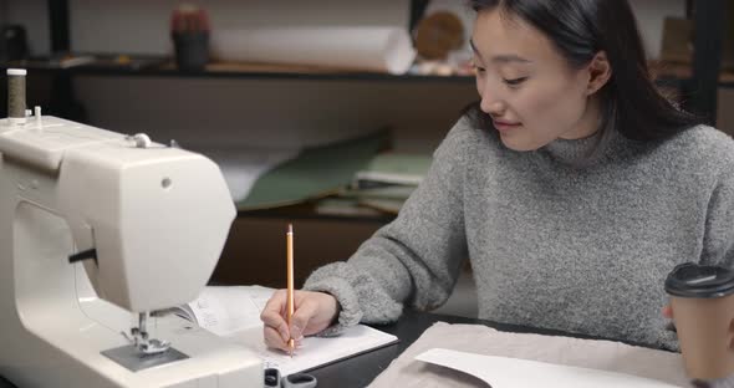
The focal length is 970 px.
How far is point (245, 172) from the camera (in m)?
2.42
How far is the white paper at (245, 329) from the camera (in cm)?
126.3
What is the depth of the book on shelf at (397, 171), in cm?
232.8
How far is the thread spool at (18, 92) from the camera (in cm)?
110.8
